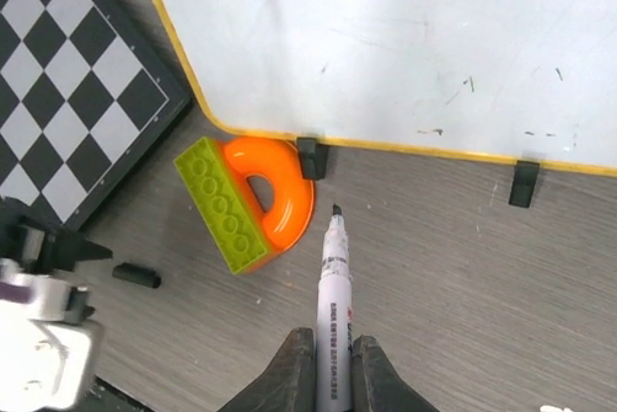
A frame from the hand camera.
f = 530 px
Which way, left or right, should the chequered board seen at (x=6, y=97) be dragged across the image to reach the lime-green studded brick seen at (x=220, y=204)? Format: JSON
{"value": "right"}
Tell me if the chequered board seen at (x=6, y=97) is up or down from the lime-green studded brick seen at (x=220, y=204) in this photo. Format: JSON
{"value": "up"}
